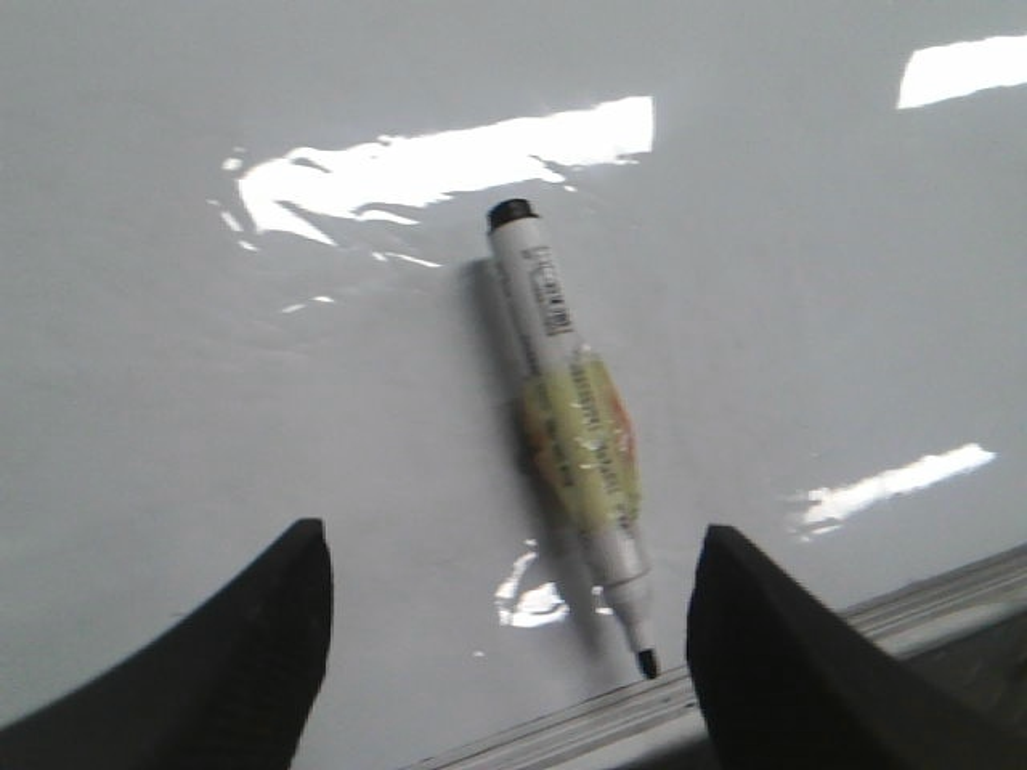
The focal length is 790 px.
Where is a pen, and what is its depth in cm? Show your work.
Location: (575, 417)
Edge pixels: (498, 205), (654, 644)
Size in the image = √((654 - 498)² + (644 - 205)²) = 466 px
Physical size ≈ 12.4 cm
Depth = focal length × physical size / size in the image = 790 × 12.4 / 466 = 21.0 cm
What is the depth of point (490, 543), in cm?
21.8
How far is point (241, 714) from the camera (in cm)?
7.9
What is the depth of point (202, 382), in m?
0.208
